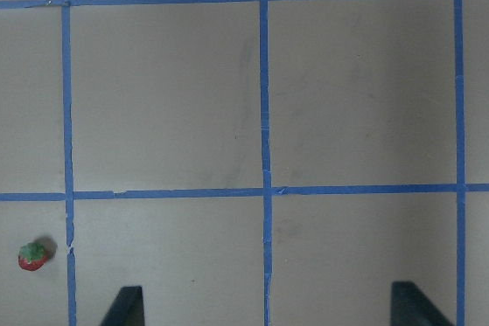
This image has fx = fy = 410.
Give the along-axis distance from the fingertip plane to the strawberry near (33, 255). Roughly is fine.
30 centimeters
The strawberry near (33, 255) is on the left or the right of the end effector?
left
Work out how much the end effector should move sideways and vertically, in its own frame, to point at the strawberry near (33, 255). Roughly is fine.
25 centimeters to the left and 10 centimeters down
